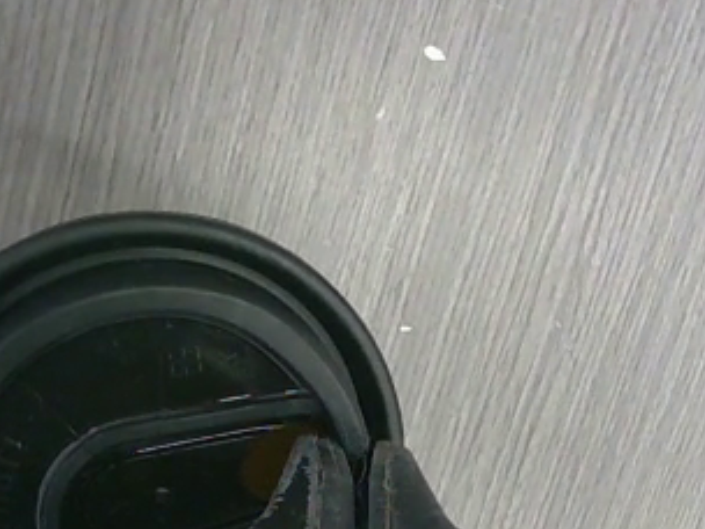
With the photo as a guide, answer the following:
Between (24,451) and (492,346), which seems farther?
(492,346)

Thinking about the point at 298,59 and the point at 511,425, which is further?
the point at 511,425

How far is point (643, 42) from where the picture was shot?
0.904ft

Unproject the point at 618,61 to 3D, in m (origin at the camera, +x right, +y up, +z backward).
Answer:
(0.079, 0.060, -0.275)

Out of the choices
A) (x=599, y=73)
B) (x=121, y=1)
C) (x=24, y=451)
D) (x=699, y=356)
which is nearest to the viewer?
(x=24, y=451)

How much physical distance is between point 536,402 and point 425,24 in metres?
0.12

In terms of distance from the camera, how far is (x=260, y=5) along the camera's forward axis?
0.25m

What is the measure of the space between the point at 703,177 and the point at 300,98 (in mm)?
130

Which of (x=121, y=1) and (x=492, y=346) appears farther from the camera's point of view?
(x=492, y=346)

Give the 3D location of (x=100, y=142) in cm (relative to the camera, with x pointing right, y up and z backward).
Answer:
(-6.8, 3.2, -25.1)

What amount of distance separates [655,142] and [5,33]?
18.8 cm

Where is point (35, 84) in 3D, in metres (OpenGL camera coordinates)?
(-0.083, 0.047, -0.246)

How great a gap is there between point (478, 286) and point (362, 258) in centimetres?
3.8

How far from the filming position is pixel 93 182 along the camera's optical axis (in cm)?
25.2

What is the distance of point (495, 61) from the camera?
268mm

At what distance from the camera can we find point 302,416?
141mm

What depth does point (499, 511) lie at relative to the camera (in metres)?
0.29

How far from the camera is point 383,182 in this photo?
0.27 meters

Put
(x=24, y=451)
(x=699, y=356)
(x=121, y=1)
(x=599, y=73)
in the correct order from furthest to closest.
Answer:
(x=699, y=356), (x=599, y=73), (x=121, y=1), (x=24, y=451)

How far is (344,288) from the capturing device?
27.1 centimetres

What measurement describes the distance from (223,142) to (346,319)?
4.84 inches

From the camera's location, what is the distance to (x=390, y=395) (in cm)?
15.0
